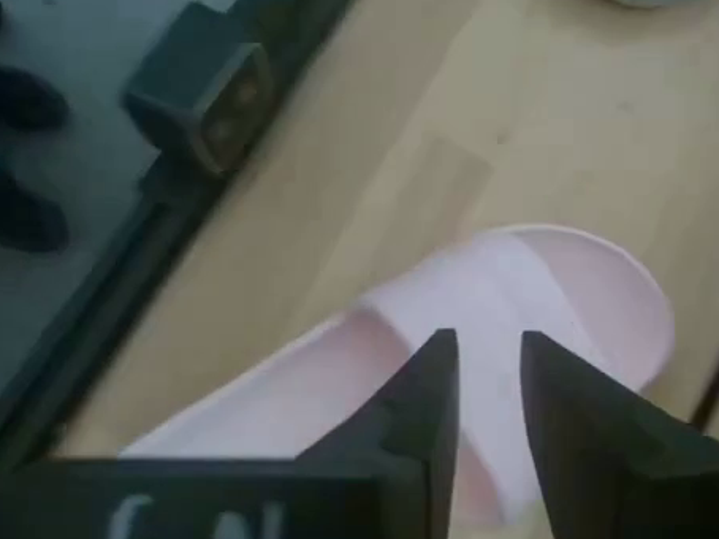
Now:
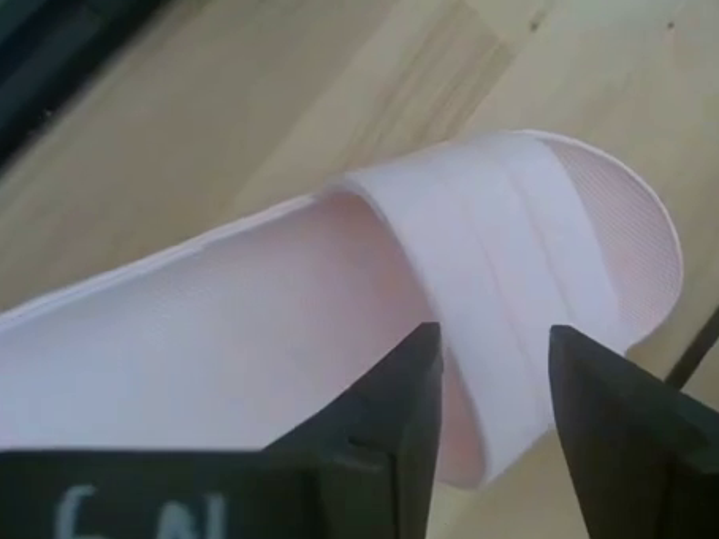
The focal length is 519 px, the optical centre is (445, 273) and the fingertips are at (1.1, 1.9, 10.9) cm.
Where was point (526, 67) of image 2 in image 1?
[503, 173]
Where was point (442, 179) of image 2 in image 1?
[435, 286]
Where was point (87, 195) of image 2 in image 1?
[187, 341]
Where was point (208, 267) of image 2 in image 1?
[277, 380]
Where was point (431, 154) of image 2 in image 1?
[425, 266]
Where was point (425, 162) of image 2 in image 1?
[420, 274]
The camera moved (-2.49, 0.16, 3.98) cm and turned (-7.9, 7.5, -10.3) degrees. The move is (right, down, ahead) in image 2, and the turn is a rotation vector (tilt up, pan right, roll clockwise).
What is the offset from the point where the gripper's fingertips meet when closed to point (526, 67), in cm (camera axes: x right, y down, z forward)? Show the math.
In image 1: (503, 173)
Lens distortion: small
Corrected for the turn = (503, 173) rotated by (7.9, -7.5, 10.3) degrees = (460, 104)
Parallax in x = 460 − 526 = -66 px
Pixels from centre = 460 − 445 = 15 px
Depth = (focal length × move right − pixels from centre × move ahead) ÷ parallax = (519 × (-2.49) − 15 × 3.98) ÷ (-66) = (-1292.31 − 59.7) ÷ (-66) = -1352.01 ÷ (-66) = 20.5 cm
Right of the camera = (x − centre x) × depth ÷ focal length = (526 − 445) × 20.5 ÷ 519 = 3.2 cm
Down from the camera = (y − centre y) × depth ÷ focal length = (67 − 273) × 20.5 ÷ 519 = -8.1 cm
From the fingertips = (right, down, depth) − fingertips = (3.2, -8.1, 20.5) − (1.1, 1.9, 10.9) = (2.1, -10.0, 9.6) cm
Would the fingertips close on that exact spot? no
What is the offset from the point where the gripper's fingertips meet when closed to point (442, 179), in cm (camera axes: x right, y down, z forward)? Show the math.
In image 1: (435, 286)
Lens distortion: small
Corrected for the turn = (435, 286) rotated by (7.9, -7.5, 10.3) degrees = (371, 206)
Parallax in x = 371 − 442 = -71 px
Pixels from centre = 371 − 445 = -74 px
Depth = (focal length × move right − pixels from centre × move ahead) ÷ parallax = (519 × (-2.49) − (-74) × 3.98) ÷ (-71) = (-1292.31 − (-294.52)) ÷ (-71) = -997.79 ÷ (-71) = 14.1 cm
Right of the camera = (x − centre x) × depth ÷ focal length = (442 − 445) × 14.1 ÷ 519 = -0.1 cm
Down from the camera = (y − centre y) × depth ÷ focal length = (179 − 273) × 14.1 ÷ 519 = -2.6 cm
From the fingertips = (right, down, depth) − fingertips = (-0.1, -2.6, 14.1) − (1.1, 1.9, 10.9) = (-1.2, -4.5, 3.2) cm
Would the fingertips close on that exact spot? no
